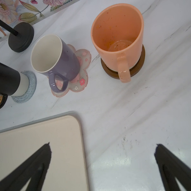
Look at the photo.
How far left or right of the fingertips is the dark brown disc at column 140, row 66?

Just about 9.1 centimeters right.

How far left or right of the fingertips is the grey-blue coaster at column 31, row 82?

Just about 22.4 centimeters left.

How much up-down offset separates the dark brown disc at column 140, row 66 from the TCP's approach line in the tool frame?

2.3 centimeters up in the wrist view.

Still short of the grey-blue coaster at column 31, row 82 after the jaws advance 33 centimeters straight ahead? True or false?

False

